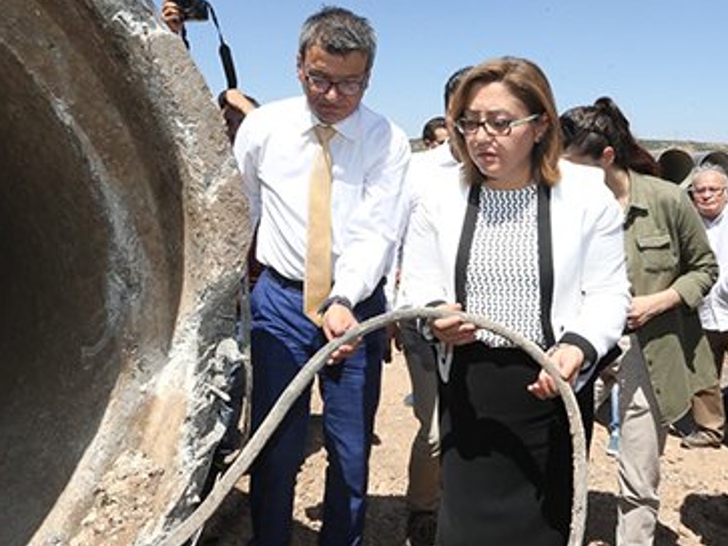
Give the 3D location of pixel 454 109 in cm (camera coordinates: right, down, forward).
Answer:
(27, -48, 230)

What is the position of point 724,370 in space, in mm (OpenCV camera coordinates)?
(3036, 817, 6356)

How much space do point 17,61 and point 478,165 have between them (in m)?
1.20

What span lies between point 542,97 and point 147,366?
1.28m

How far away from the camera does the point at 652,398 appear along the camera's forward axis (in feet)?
9.72

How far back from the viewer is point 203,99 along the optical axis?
174 cm

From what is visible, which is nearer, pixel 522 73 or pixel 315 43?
pixel 522 73

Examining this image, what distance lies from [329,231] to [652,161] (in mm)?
1586

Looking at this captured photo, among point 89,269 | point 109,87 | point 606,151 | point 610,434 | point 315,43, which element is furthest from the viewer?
point 610,434

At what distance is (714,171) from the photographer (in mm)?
4594

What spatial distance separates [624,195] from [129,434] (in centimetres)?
210

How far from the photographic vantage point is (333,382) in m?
2.72

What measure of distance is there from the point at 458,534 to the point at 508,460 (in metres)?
0.30

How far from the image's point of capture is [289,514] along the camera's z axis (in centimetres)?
270

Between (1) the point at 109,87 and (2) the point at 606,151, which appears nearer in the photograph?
(1) the point at 109,87

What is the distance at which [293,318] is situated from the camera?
263 centimetres

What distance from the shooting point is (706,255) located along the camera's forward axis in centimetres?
302

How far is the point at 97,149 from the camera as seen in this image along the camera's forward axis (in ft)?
5.88

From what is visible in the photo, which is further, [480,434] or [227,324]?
[480,434]

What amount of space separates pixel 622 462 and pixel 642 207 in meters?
1.01

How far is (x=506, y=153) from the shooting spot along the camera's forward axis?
2.19 metres

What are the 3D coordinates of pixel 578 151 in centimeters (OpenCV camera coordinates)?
(86, -49, 309)

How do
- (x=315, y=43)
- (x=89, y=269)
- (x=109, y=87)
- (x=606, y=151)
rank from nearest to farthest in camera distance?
(x=109, y=87) < (x=89, y=269) < (x=315, y=43) < (x=606, y=151)
